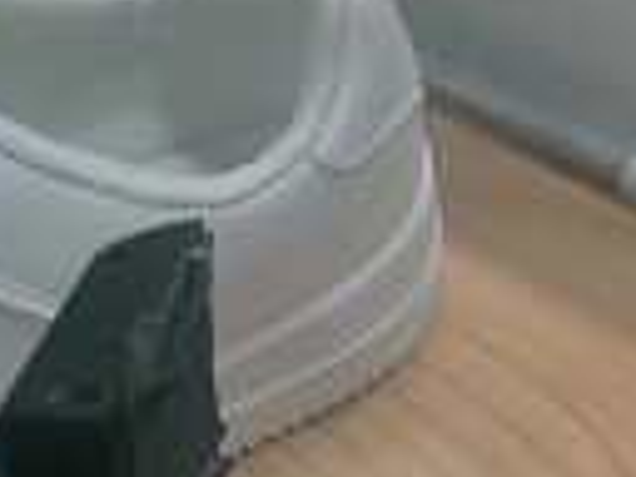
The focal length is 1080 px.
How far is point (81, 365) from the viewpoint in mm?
78

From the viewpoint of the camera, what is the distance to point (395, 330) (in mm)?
241

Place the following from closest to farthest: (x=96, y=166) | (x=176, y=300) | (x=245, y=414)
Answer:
(x=176, y=300)
(x=96, y=166)
(x=245, y=414)

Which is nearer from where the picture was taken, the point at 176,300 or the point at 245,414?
the point at 176,300

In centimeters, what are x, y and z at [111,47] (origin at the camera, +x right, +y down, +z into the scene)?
(-4.4, -4.1, 23.5)

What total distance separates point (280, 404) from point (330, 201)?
0.052 meters

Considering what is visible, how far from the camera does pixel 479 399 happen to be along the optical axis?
0.811ft

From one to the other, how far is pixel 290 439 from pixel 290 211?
0.220ft

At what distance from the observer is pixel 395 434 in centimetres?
24.2

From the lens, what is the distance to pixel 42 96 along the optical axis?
0.767 feet

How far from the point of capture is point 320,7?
0.646 ft

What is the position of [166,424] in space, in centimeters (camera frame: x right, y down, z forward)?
(-1.1, 1.4, 8.1)

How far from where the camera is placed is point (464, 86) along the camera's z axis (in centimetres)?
31.1

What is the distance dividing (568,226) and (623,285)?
0.076ft

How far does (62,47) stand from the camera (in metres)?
0.229

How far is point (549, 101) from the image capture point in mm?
309

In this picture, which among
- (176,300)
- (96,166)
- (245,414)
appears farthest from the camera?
(245,414)

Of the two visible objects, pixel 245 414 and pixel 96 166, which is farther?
pixel 245 414

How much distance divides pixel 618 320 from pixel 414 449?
62 mm

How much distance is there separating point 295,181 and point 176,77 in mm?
63

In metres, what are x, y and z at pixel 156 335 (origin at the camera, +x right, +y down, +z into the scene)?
(-0.012, 0.007, 0.084)

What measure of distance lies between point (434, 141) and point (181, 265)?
216 millimetres
